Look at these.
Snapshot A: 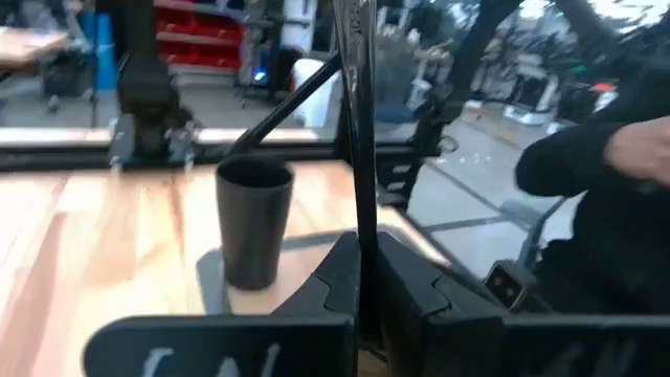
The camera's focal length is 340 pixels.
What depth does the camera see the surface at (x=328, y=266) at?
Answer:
around 0.08 meters
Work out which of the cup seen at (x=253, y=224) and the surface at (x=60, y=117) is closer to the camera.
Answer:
the cup seen at (x=253, y=224)
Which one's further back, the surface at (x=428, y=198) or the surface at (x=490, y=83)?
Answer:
the surface at (x=490, y=83)
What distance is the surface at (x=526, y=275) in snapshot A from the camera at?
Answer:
around 0.39 meters
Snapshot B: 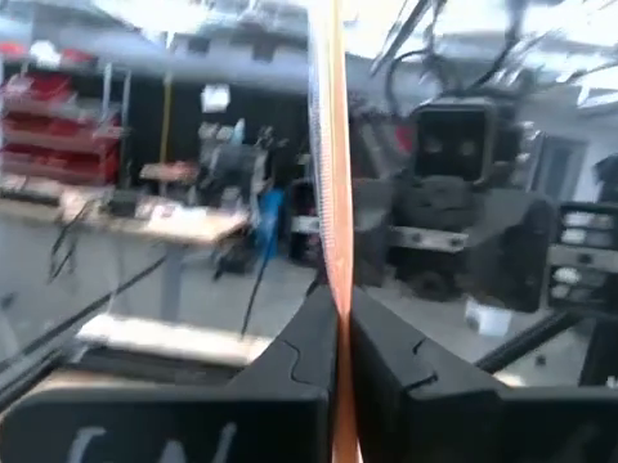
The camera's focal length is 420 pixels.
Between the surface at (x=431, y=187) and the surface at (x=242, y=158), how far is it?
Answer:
around 3.08 meters
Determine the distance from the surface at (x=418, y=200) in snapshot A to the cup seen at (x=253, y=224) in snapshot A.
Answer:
around 2.38 meters
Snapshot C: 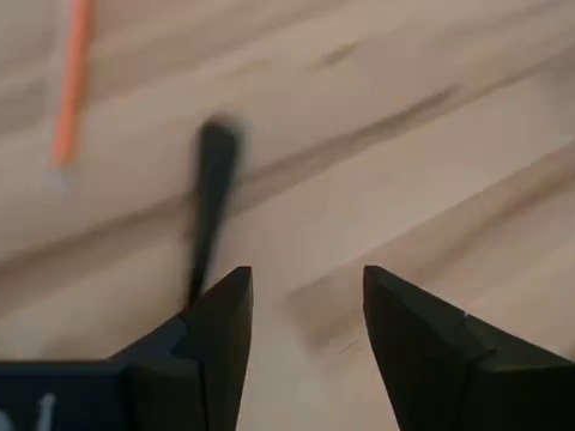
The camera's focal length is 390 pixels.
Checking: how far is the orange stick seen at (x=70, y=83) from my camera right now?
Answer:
around 0.16 meters
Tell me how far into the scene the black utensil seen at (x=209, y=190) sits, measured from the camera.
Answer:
around 0.17 meters
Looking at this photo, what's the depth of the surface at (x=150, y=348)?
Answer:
around 0.06 meters
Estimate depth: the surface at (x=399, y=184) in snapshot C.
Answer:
around 0.19 meters
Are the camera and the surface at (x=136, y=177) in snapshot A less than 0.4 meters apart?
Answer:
no
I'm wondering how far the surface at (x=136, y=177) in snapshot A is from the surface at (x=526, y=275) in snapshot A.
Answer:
around 0.57 meters
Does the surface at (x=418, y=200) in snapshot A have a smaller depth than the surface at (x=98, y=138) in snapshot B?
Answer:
yes
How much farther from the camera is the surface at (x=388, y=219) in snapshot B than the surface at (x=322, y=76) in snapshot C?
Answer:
0.06 meters
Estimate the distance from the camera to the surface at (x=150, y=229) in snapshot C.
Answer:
around 0.16 meters
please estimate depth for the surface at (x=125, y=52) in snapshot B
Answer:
around 4.02 meters
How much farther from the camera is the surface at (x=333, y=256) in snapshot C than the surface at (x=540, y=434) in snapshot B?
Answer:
0.14 meters
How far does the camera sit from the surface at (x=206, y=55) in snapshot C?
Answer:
around 0.17 meters
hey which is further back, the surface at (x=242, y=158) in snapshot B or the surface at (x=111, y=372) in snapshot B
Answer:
the surface at (x=242, y=158) in snapshot B
